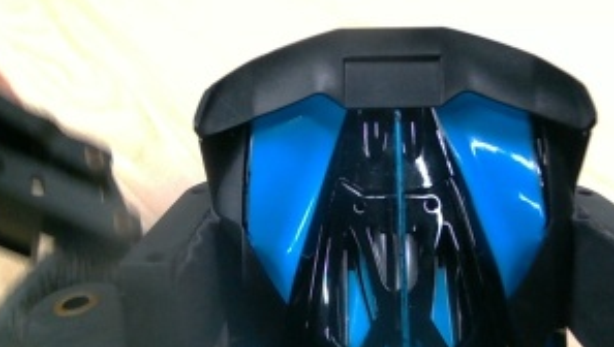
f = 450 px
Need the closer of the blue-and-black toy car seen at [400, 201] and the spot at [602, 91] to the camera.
blue-and-black toy car seen at [400, 201]
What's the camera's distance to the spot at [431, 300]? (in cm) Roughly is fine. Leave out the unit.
7
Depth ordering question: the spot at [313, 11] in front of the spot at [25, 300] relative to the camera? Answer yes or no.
No
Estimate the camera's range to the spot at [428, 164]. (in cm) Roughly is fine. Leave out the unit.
8
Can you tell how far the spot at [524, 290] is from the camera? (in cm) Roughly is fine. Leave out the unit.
7
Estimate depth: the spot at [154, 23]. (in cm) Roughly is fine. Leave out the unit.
36
